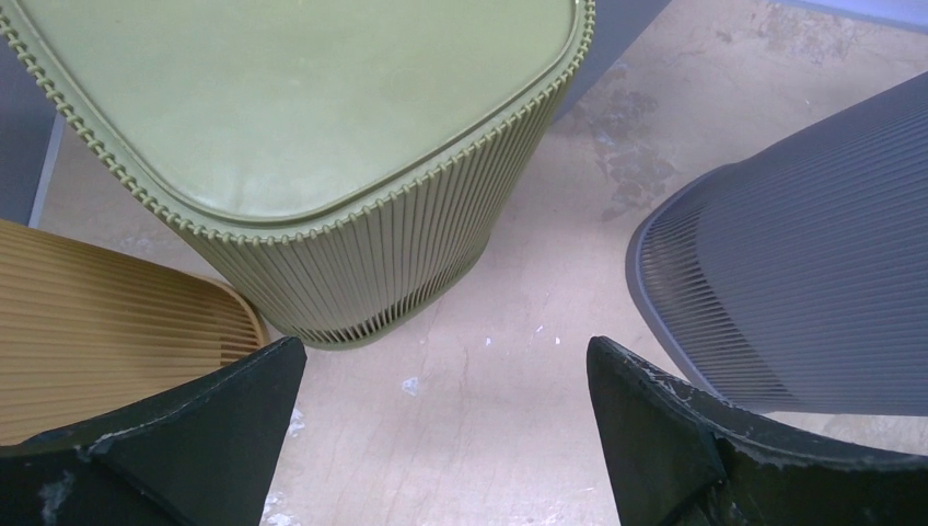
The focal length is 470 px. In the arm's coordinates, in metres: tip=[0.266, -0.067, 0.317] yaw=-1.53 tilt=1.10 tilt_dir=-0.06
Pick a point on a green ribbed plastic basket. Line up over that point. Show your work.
Green ribbed plastic basket: at (317, 128)
Where the gripper would land: (400, 373)
Error right in the picture ≈ -0.045 m
Error up in the picture ≈ 0.073 m
Picture right, in the arm's axes = (cos(yaw), sin(yaw)) = (cos(-1.53), sin(-1.53)) = (0.041, -0.999)
Picture up, in the arm's axes = (-sin(yaw), cos(yaw)) = (0.999, 0.041)
Move = error right × picture right + error up × picture up = -0.045 × (0.041, -0.999) + 0.073 × (0.999, 0.041) = (0.071, 0.048) m
Target = tip + move = (0.266, -0.067) + (0.071, 0.048) = (0.337, -0.019) m
Length of the move = √(0.071² + 0.048²) = 0.086 m
Lined up before the move (within 0.02 m)? 0.086 ≥ 0.02, so no
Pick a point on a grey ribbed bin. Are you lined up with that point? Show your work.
Grey ribbed bin: at (778, 256)
Where the gripper would land: (400, 373)
Error right in the picture ≈ 0.276 m
Error up in the picture ≈ 0.082 m
Picture right, in the arm's axes = (cos(yaw), sin(yaw)) = (cos(-1.53), sin(-1.53)) = (0.041, -0.999)
Picture up, in the arm's axes = (-sin(yaw), cos(yaw)) = (0.999, 0.041)
Move = error right × picture right + error up × picture up = 0.276 × (0.041, -0.999) + 0.082 × (0.999, 0.041) = (0.093, -0.272) m
Target = tip + move = (0.266, -0.067) + (0.093, -0.272) = (0.359, -0.339) m
Length of the move = √(0.093² + (-0.272)²) = 0.287 m
Lined up (within 0.02 m)? 0.287 ≥ 0.02, so no
